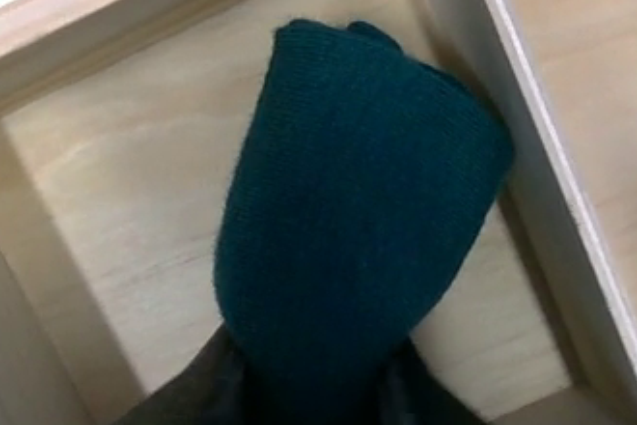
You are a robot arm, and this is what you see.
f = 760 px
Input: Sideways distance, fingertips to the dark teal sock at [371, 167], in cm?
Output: right: 0.8 centimeters
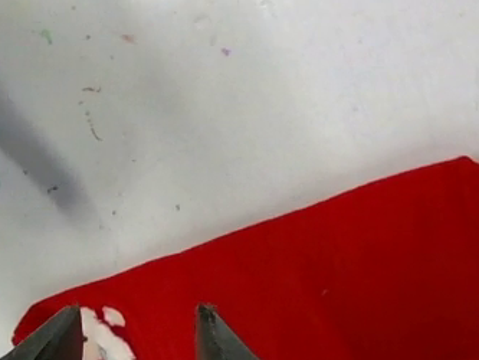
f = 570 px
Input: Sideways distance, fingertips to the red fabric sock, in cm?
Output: right: 10.7 centimeters
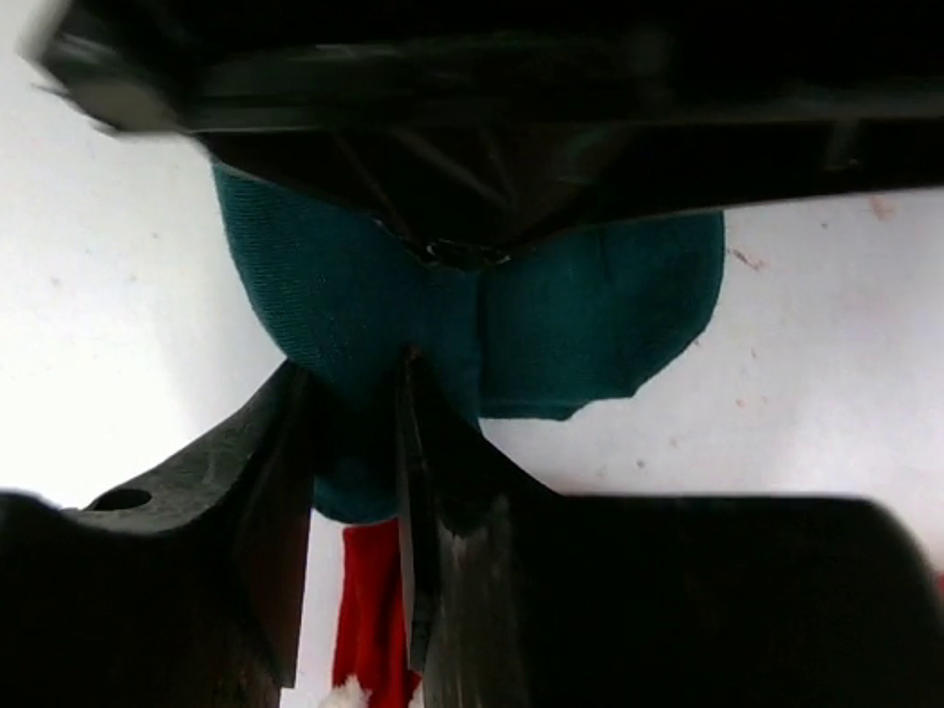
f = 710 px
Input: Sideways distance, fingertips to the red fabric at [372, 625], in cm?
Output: right: 0.4 centimeters
